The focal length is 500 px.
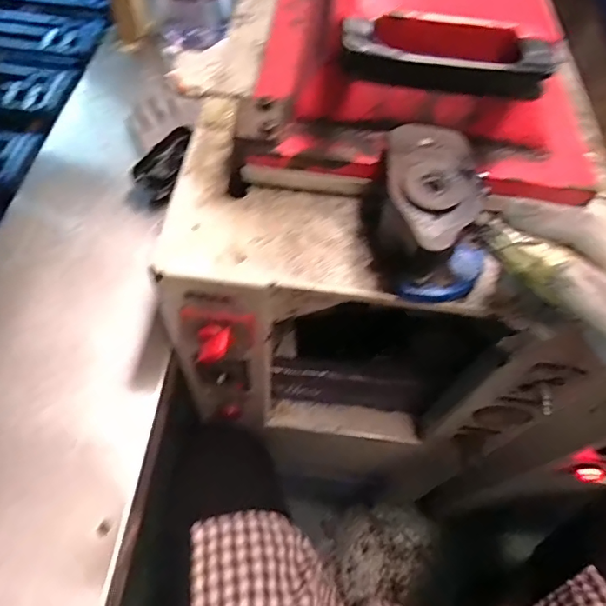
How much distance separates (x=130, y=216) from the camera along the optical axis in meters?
0.595

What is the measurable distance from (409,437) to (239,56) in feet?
1.766

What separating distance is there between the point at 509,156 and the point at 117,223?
438mm

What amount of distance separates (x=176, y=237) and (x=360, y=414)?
1.402ft

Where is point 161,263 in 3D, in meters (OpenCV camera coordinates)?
(-0.109, -0.034, 0.382)

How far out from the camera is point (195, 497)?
2.746ft

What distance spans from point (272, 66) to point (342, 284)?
0.746ft

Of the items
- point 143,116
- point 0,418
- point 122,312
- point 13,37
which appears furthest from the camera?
point 13,37

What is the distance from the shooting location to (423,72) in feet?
1.100

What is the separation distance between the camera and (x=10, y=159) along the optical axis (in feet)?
2.124

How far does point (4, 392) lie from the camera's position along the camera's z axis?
486 mm

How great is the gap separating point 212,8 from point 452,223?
632 millimetres

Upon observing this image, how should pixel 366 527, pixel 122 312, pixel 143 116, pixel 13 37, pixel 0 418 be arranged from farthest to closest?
pixel 366 527, pixel 13 37, pixel 143 116, pixel 122 312, pixel 0 418

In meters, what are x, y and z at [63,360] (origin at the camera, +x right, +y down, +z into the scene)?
(-0.241, 0.053, 0.515)

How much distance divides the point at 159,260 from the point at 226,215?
0.063m

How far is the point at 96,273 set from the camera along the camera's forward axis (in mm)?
557

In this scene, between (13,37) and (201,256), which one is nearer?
(201,256)

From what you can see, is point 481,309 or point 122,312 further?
point 122,312

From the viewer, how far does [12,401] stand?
48.5 cm

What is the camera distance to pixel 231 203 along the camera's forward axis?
16.05 inches

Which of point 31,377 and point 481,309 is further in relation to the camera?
point 31,377

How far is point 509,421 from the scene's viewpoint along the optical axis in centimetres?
59.4

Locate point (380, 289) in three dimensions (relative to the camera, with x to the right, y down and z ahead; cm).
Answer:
(5.8, -1.4, 38.0)
